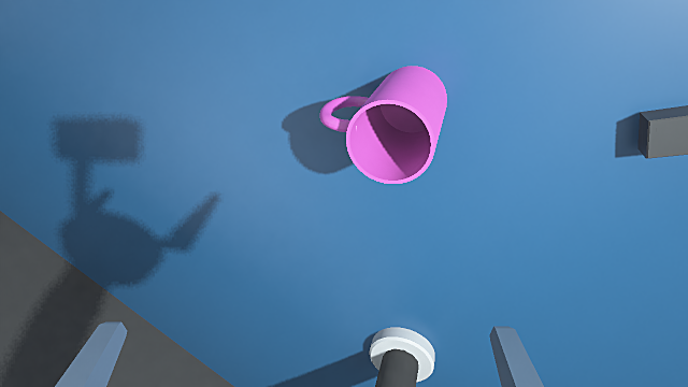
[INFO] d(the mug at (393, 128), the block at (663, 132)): 22.3 centimeters
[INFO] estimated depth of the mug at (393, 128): 40.6 centimeters
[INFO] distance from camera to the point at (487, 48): 35.2 centimeters
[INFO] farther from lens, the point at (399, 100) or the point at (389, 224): The point at (389, 224)
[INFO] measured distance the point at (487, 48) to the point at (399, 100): 12.4 centimeters
